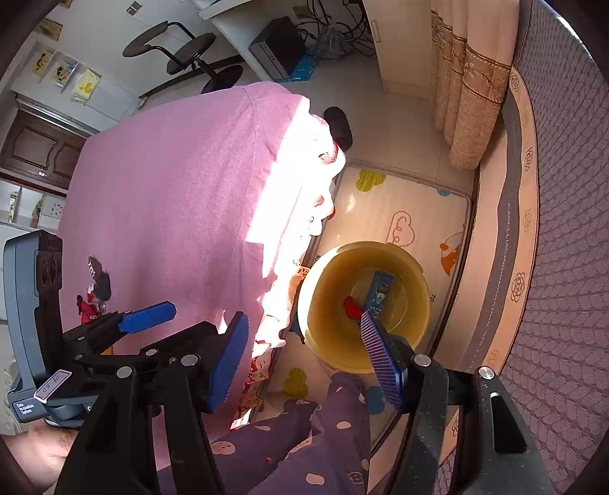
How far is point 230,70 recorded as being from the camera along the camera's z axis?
48.21 inches

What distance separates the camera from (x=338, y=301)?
0.71 meters

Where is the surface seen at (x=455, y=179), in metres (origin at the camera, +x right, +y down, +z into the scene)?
(0.532, -0.268, 0.662)

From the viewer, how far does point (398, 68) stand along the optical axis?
61.4 cm

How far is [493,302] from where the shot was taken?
0.26 metres

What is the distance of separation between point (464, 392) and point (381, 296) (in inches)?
25.40

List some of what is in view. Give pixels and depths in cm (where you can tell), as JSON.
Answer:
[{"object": "office chair", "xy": [190, 53]}, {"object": "cartoon floor mat", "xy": [399, 213], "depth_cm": 71.9}, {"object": "red scrap", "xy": [352, 307], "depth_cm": 69.7}, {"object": "blue wrapper", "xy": [380, 291], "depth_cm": 67.9}]

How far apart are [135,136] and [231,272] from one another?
580 mm

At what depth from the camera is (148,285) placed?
349mm

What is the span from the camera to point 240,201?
0.36m

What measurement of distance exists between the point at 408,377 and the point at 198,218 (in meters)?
0.34

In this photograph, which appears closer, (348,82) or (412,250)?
(412,250)

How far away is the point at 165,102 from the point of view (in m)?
1.60

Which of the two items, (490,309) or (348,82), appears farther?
(348,82)

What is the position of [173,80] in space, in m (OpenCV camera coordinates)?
(-1.280, -1.734, 1.547)

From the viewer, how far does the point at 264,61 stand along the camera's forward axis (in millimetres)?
860

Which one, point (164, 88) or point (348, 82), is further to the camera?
point (164, 88)

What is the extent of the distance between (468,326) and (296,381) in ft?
2.00
